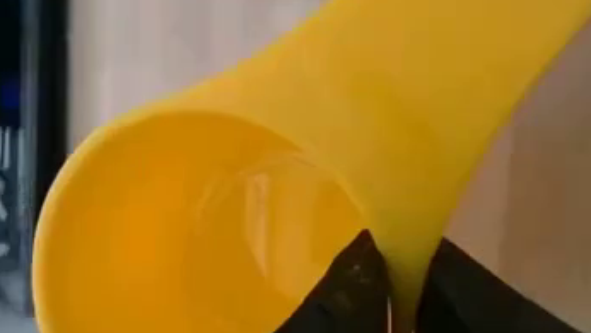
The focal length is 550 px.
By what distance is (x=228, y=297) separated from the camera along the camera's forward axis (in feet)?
0.44

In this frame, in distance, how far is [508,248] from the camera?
134 millimetres

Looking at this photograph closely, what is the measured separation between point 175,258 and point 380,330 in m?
0.07

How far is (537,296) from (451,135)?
60 millimetres

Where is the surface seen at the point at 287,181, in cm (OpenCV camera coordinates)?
(-0.1, 0.4, 13.2)

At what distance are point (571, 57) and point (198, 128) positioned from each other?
0.09 meters

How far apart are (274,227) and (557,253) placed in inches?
2.65

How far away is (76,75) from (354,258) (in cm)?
29.8

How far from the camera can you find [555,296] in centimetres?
12.5

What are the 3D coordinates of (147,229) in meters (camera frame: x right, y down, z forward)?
(-0.033, 0.014, 0.129)

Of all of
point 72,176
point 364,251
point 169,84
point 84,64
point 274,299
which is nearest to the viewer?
point 364,251

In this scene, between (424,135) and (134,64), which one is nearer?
(424,135)

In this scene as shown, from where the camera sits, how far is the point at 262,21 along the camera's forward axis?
208 mm

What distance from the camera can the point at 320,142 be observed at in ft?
0.32

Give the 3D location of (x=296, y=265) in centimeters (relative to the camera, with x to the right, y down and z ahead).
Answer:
(0.1, 2.4, 13.2)

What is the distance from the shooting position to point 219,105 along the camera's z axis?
10.2 cm

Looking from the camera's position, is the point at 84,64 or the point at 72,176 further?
the point at 84,64

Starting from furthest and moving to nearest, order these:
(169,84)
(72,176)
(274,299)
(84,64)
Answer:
(84,64) → (169,84) → (274,299) → (72,176)

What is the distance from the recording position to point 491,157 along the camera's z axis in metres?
0.14

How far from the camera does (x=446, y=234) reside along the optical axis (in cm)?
14.8

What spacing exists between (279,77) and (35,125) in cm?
29.9

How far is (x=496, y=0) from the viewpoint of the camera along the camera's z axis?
9.8 centimetres

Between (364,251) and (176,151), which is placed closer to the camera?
(364,251)
